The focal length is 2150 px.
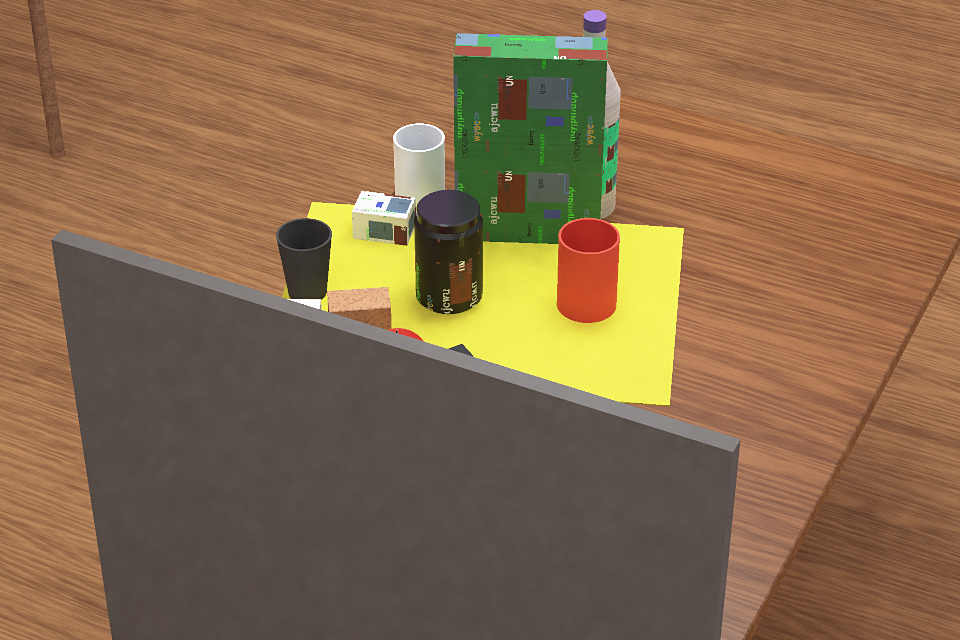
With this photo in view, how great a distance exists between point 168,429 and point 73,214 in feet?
5.690

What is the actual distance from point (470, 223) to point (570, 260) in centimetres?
13.6

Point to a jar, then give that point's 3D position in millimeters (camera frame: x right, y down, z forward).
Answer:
(448, 252), at (-40, -86, 2720)

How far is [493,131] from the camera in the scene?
9.198ft

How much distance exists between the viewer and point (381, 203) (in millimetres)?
2905

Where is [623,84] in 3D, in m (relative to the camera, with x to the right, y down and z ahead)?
(0.292, -0.479, 4.364)

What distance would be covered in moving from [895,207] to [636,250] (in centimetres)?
38.0

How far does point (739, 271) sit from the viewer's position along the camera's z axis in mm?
2865

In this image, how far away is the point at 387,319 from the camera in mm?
2719

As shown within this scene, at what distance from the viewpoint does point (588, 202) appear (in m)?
2.865

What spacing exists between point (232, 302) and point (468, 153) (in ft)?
2.332

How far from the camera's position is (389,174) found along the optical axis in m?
4.109

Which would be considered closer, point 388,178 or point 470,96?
point 470,96

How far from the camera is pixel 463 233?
8.900ft

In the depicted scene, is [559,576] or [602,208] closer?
[559,576]

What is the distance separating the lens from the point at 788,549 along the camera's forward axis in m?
2.450

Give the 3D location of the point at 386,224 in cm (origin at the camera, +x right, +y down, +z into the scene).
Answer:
(-12.6, -12.9, 289.2)

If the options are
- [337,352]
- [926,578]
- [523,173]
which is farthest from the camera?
[926,578]

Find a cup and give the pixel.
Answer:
(305, 257)
